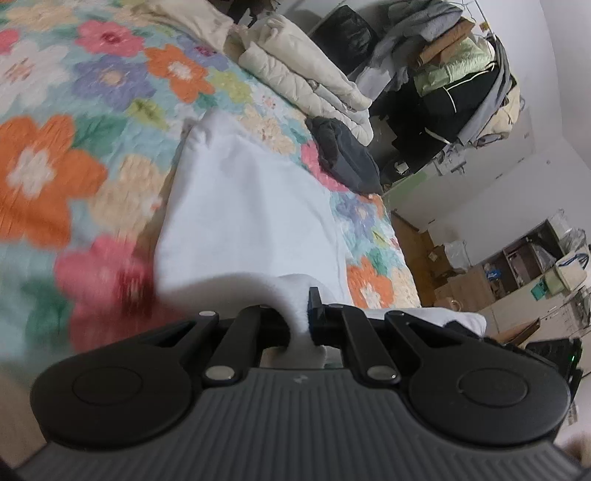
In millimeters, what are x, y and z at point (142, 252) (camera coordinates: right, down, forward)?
(-159, 23, 247)

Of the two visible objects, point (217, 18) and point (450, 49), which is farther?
point (450, 49)

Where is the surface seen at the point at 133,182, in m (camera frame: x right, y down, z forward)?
(-0.188, -0.052, 0.271)

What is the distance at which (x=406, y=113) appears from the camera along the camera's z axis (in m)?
1.577

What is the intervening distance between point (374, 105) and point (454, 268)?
2.142 metres

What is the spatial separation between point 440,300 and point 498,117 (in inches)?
72.67

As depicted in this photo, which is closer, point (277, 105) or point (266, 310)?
point (266, 310)

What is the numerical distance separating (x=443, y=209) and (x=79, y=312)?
11.483 feet

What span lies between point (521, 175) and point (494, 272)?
48.31 inches

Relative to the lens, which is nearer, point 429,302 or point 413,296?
point 413,296

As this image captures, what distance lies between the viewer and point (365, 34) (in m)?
1.146

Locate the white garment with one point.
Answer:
[244,218]

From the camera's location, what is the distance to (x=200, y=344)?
0.075 metres

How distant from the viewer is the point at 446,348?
0.211 ft

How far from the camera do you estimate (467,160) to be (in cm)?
242.5

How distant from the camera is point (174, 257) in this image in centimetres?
23.0

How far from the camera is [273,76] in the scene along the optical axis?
0.648 m

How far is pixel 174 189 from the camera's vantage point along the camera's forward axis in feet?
0.965
